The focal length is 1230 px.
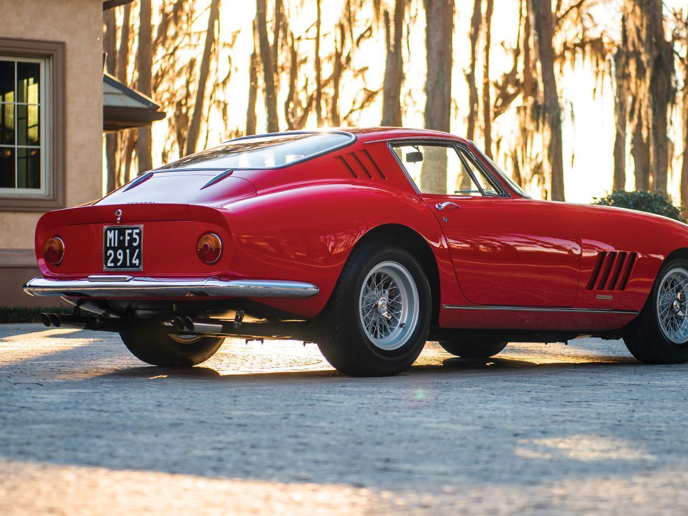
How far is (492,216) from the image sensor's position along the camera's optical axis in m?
7.48

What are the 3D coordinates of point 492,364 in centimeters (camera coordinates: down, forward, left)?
(74, 850, -103)

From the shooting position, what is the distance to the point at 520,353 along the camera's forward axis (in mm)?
10046

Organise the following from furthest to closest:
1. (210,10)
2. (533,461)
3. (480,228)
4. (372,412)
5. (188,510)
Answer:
1. (210,10)
2. (480,228)
3. (372,412)
4. (533,461)
5. (188,510)

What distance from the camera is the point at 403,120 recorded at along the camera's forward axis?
108 ft

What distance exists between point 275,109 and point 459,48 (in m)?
7.42

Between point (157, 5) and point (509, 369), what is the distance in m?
29.7

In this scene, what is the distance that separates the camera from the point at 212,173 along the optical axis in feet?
23.0

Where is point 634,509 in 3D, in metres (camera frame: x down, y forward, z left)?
(0.66, 3.21, -0.76)

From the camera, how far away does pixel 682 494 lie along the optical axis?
341 centimetres

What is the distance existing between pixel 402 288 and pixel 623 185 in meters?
22.2

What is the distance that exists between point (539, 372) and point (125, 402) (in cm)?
306

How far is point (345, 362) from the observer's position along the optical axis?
675 centimetres

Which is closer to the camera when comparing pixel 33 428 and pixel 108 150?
pixel 33 428

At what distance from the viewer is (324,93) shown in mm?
38349

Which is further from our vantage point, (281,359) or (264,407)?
(281,359)

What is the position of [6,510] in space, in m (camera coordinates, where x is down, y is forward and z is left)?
(0.64, 3.14, 0.86)

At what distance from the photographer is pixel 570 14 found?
92.4 ft

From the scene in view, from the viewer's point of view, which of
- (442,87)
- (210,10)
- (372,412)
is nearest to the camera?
(372,412)

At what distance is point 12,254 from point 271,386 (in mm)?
9295

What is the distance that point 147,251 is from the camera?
6.53m

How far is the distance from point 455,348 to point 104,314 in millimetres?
3117
